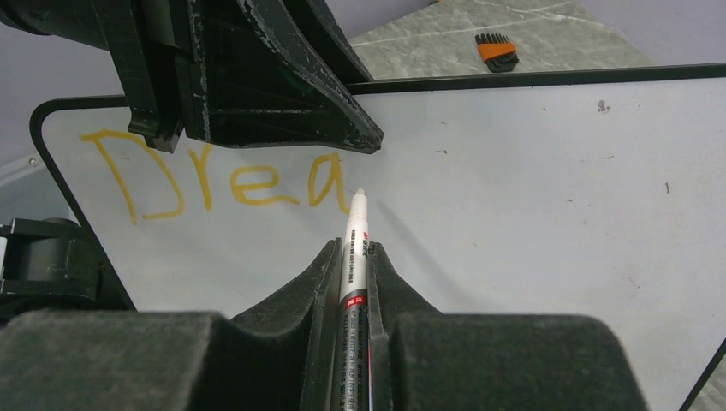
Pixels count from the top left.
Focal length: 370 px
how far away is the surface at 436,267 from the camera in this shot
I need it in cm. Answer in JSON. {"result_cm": 22.6}
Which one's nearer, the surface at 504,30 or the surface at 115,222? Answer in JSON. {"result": "surface at 115,222"}
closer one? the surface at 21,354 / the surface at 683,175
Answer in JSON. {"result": "surface at 21,354"}
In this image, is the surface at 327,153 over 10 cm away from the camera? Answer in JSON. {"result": true}
